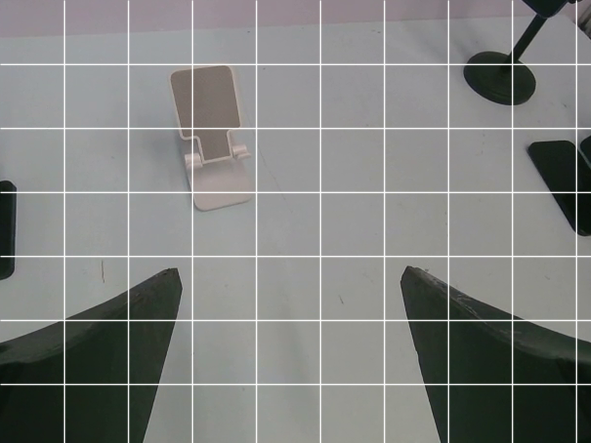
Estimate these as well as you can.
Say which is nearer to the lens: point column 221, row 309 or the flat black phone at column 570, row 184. Point column 221, row 309.
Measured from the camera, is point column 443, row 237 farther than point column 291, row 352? Yes.
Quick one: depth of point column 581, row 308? 420 mm.
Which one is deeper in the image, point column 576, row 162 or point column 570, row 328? Point column 576, row 162.
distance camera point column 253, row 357 355 mm.
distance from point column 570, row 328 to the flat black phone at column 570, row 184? 204 mm.
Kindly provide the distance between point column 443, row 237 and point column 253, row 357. 255 mm.
